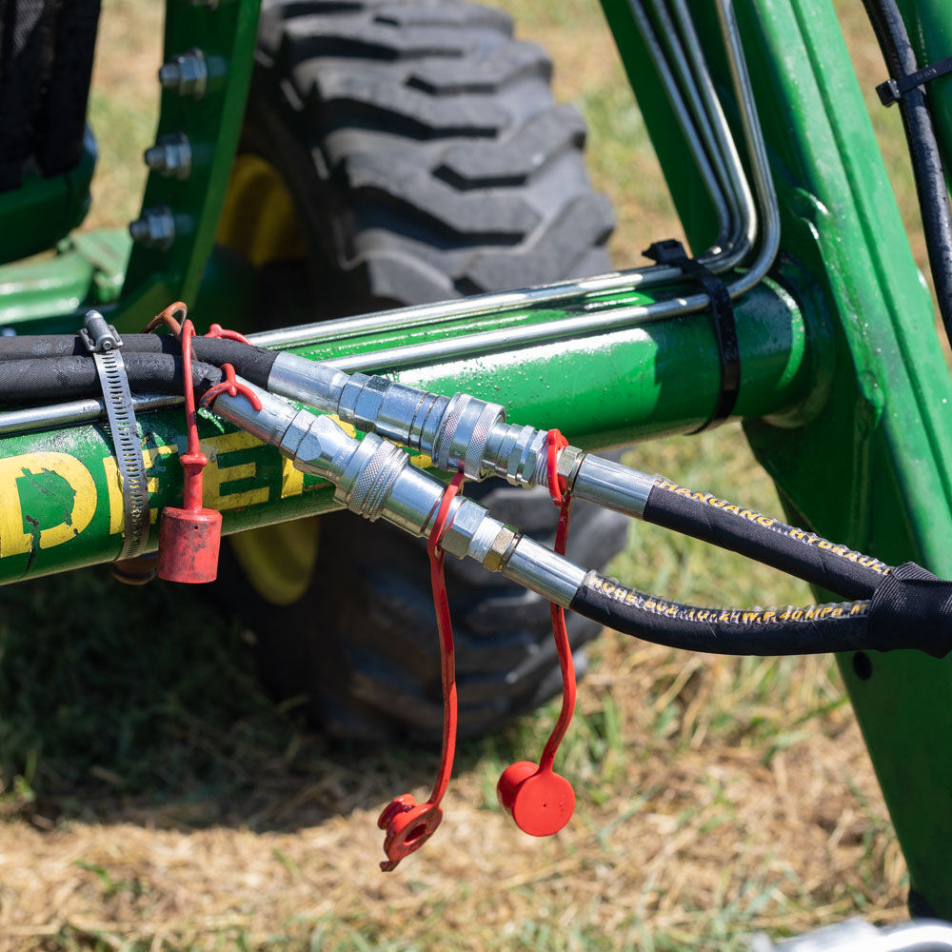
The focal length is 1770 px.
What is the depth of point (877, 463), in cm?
103.0
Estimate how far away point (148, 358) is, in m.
0.908
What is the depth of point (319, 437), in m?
0.897
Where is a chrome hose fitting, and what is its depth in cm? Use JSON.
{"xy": [400, 492], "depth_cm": 89.4}
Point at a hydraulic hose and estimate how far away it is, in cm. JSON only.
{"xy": [723, 623], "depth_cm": 87.7}
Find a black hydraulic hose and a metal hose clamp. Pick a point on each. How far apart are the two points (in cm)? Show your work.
Black hydraulic hose: at (763, 540), depth: about 88.8 cm
Metal hose clamp: at (121, 430), depth: about 90.4 cm
Offset across the image: about 33.0 cm
Depth offset = 90.4 - 88.8 = 1.6 cm
Distance = sqrt(offset across the image^2 + depth offset^2) = sqrt(33.0^2 + 1.6^2) = 33.0 cm
